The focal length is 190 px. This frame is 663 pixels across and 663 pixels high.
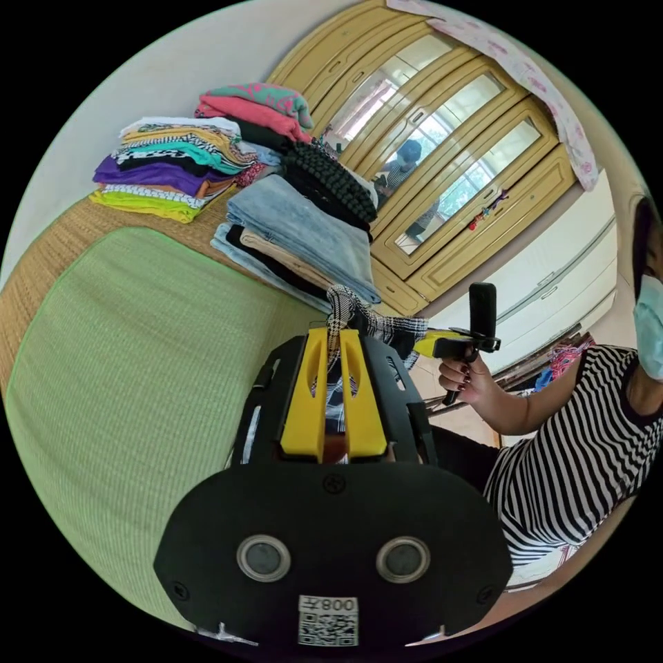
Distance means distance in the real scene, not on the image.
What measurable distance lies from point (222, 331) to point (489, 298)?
447 millimetres

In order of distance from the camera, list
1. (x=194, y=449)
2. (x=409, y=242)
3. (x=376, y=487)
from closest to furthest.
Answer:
(x=376, y=487)
(x=194, y=449)
(x=409, y=242)

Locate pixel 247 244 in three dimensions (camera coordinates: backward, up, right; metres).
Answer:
(-0.344, 0.190, -0.177)

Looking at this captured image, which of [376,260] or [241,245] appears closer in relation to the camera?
[241,245]

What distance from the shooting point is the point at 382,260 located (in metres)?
1.400

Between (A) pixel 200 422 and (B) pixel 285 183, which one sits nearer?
(A) pixel 200 422

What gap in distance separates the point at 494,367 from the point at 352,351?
3.030 metres

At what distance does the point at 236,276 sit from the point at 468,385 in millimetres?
510

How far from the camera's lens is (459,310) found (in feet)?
5.095

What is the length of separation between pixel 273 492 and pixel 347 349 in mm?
80

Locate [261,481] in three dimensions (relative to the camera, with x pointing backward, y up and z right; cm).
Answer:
(-4.6, -4.2, -2.2)

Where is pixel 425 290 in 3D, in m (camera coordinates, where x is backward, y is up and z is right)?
(-1.532, 0.407, 0.769)

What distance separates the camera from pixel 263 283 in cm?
42.6

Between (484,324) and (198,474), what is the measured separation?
477 millimetres

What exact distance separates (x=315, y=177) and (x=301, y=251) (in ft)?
1.427

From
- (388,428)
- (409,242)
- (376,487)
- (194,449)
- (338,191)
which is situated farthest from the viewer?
(409,242)

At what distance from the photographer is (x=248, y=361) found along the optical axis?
1.044 ft

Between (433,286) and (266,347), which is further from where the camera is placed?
(433,286)

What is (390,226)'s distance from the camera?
1189 millimetres

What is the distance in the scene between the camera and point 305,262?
1.289 ft

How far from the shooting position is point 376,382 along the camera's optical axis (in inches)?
3.38

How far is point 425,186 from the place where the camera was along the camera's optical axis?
3.014 ft

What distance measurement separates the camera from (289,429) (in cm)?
6.8
